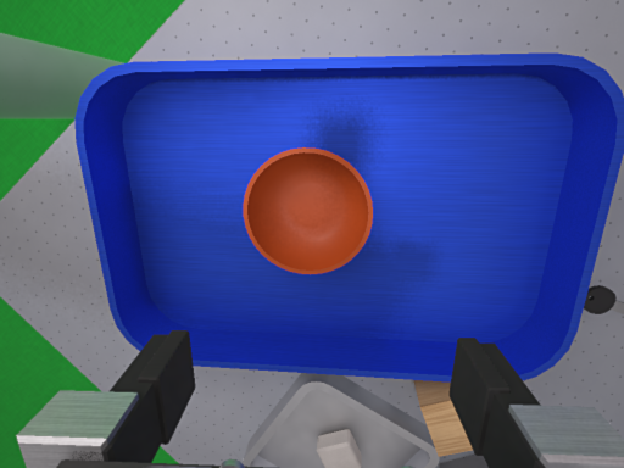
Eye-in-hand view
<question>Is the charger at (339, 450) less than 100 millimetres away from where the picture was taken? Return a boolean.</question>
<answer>false</answer>
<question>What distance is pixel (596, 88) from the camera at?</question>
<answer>191 millimetres</answer>
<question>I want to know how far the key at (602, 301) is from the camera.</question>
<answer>263 millimetres</answer>
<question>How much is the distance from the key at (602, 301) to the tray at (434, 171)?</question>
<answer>160 millimetres</answer>
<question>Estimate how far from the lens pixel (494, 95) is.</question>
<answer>228 millimetres</answer>
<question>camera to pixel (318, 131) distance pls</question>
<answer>246 millimetres</answer>
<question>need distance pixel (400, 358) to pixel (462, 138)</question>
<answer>164 millimetres</answer>
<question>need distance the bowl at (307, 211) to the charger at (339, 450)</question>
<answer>212 millimetres</answer>
